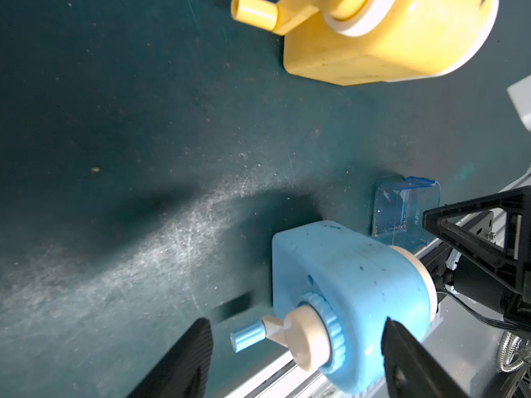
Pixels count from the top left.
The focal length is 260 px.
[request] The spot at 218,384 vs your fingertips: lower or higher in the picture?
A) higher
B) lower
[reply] B
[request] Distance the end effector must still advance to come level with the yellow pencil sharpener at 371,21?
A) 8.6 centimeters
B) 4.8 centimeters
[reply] B
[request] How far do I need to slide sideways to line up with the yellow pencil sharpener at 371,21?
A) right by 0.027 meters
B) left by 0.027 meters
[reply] A
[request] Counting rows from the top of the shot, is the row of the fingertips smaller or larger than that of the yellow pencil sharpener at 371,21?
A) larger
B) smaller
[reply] A
